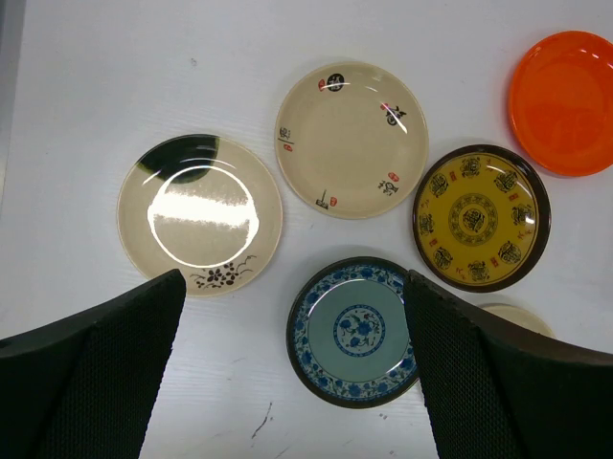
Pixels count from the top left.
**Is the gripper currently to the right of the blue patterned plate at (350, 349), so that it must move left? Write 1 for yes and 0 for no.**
0

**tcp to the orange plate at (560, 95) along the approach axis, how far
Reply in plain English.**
Looking down the gripper's axis, the fingertips are behind the orange plate at (560, 95) by 28.6 centimeters.

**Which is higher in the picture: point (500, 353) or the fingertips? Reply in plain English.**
The fingertips are higher in the picture.

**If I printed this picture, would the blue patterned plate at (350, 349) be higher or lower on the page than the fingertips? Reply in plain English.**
The blue patterned plate at (350, 349) is lower in the picture.

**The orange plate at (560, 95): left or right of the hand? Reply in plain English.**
In the photo, the orange plate at (560, 95) is found to the right of the gripper.

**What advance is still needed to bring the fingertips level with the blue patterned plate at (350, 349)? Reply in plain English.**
The forward offset of the blue patterned plate at (350, 349) from the gripper's fingertips along the gripper's pointing direction is 6.9 centimeters.

